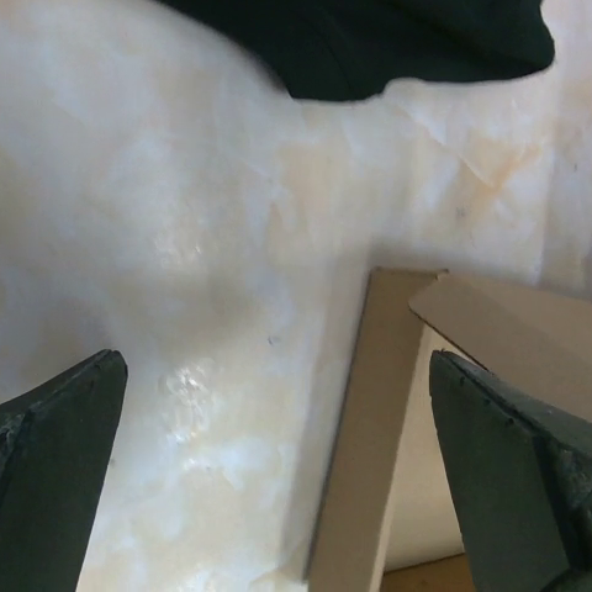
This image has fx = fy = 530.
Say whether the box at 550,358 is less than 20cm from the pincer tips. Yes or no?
yes
